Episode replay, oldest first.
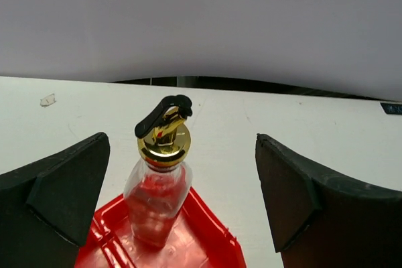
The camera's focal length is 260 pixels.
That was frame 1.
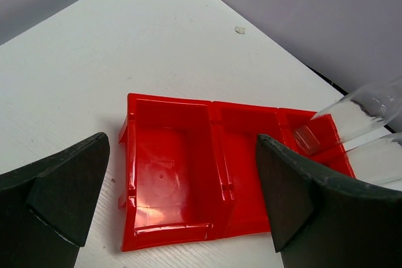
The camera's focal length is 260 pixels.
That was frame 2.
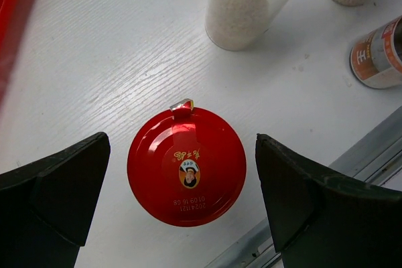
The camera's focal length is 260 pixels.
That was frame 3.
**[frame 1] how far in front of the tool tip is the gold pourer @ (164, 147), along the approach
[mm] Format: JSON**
{"value_mm": 5}

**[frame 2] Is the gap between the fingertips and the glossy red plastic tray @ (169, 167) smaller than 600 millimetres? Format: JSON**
{"value": true}

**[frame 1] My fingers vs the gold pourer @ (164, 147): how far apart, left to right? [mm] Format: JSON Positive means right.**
{"right_mm": -11}

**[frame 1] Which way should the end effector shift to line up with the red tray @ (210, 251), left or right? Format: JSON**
{"value": "right"}

